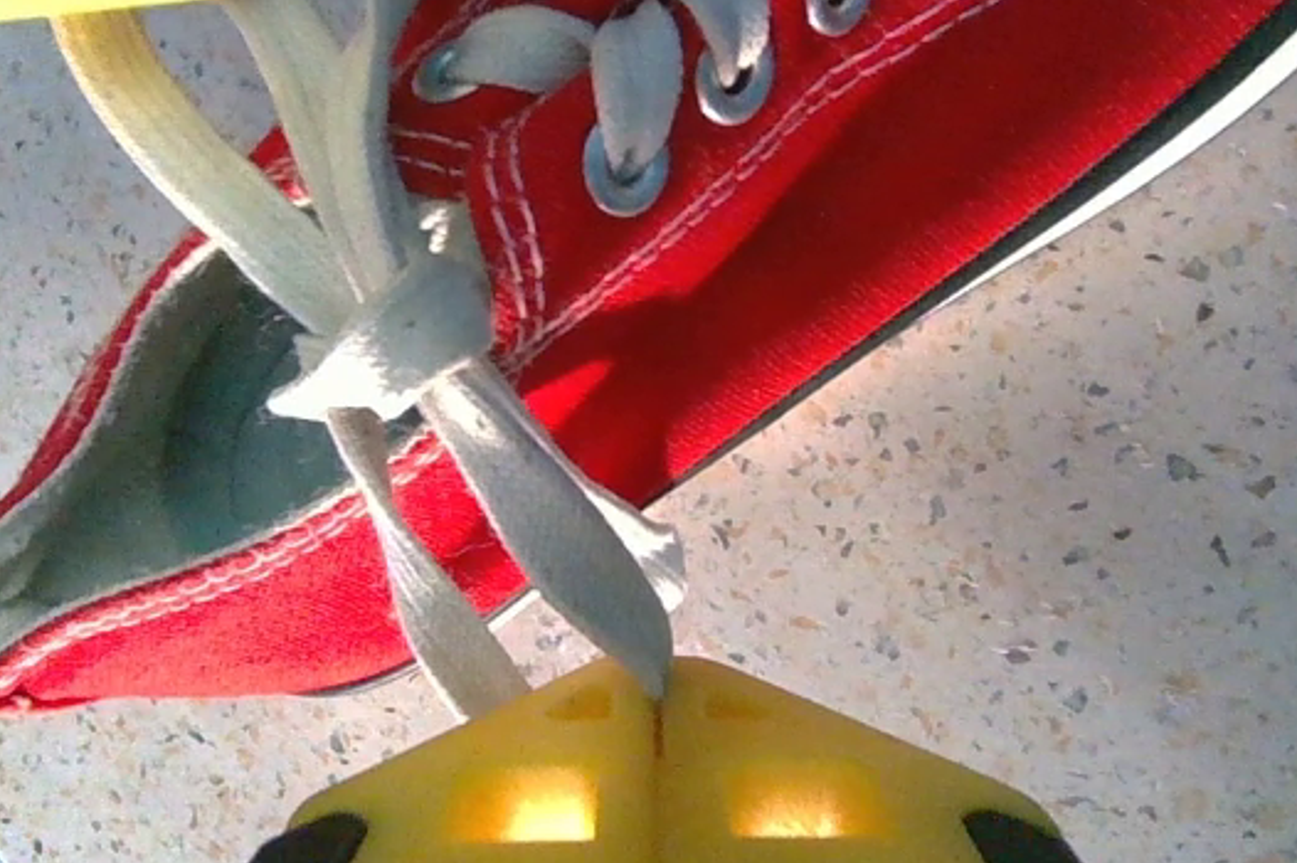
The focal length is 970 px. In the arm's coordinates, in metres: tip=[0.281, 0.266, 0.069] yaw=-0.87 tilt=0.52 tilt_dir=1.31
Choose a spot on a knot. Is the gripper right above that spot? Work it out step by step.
Knot: pixel (415, 334)
Going straight down, the gripper lands at: (779, 557)
Offset right in the image ≈ -0.014 m
Offset up in the image ≈ 0.037 m
Image right, in the arm's axes = (cos(yaw), sin(yaw)) = (cos(-0.87), sin(-0.87)) = (0.645, -0.764)
Image up, in the arm's axes = (-sin(yaw), cos(yaw)) = (0.764, 0.645)
Move = offset right × image right + offset up × image up = -0.014 × (0.645, -0.764) + 0.037 × (0.764, 0.645) = (0.019, 0.035) m
Target = tip + move = (0.281, 0.266) + (0.019, 0.035) = (0.300, 0.301) m
Length of the move = √(0.019² + 0.035²) = 0.040 m
Lined up (within 0.02 m)? 0.040 ≥ 0.02, so no
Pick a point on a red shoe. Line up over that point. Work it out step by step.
Red shoe: pixel (953, 92)
Going straight down, the gripper lands at: (779, 557)
Offset right in the image ≈ 0.027 m
Offset up in the image ≈ 0.061 m
Image right, in the arm's axes = (cos(yaw), sin(yaw)) = (cos(-0.87), sin(-0.87)) = (0.645, -0.764)
Image up, in the arm's axes = (-sin(yaw), cos(yaw)) = (0.764, 0.645)
Move = offset right × image right + offset up × image up = 0.027 × (0.645, -0.764) + 0.061 × (0.764, 0.645) = (0.064, 0.019) m
Target = tip + move = (0.281, 0.266) + (0.064, 0.019) = (0.345, 0.285) m
Length of the move = √(0.064² + 0.019²) = 0.067 m
Lined up to begin with (within 0.02 m)? 0.067 ≥ 0.02, so no
